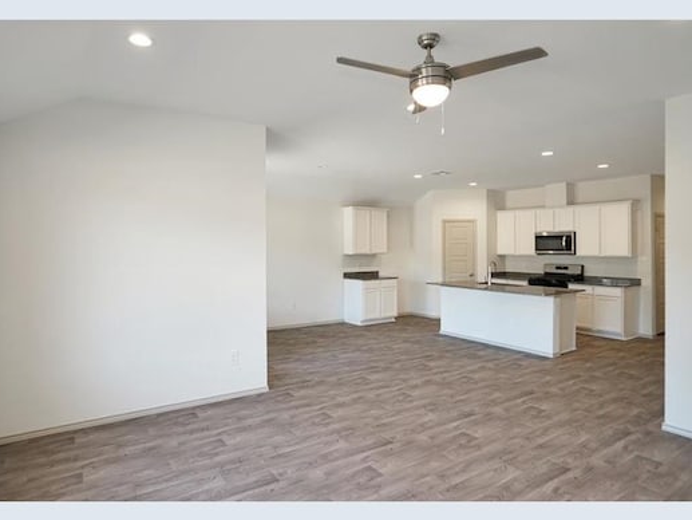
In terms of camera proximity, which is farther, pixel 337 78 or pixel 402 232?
pixel 402 232

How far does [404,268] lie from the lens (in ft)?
30.5

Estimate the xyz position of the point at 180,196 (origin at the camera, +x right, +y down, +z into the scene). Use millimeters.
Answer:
(-1487, -568, 3721)

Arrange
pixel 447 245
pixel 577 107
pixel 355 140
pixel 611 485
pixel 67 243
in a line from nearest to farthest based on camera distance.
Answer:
pixel 611 485
pixel 67 243
pixel 577 107
pixel 355 140
pixel 447 245

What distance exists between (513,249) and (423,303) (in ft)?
6.68

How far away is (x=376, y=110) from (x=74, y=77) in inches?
93.7

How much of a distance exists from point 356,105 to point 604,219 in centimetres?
529

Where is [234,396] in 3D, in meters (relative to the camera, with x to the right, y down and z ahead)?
(-1.06, 1.30, 4.00)

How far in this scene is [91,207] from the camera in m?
3.33

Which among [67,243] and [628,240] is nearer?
[67,243]

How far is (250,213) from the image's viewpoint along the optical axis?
4122 mm

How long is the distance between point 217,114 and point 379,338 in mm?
4364

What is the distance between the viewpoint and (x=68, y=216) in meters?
3.24

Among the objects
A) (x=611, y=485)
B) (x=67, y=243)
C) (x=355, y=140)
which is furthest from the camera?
(x=355, y=140)

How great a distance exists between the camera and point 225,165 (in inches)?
156

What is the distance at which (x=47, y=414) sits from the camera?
3134 mm

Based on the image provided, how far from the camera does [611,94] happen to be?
11.4 feet

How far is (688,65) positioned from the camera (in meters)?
2.88

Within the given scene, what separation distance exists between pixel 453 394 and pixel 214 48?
11.8ft

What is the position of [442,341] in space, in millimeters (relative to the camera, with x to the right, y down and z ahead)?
(1455, 1236, 6626)

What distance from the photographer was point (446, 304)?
23.0 feet

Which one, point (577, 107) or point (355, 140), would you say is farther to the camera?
point (355, 140)

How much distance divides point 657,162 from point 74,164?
22.6 feet
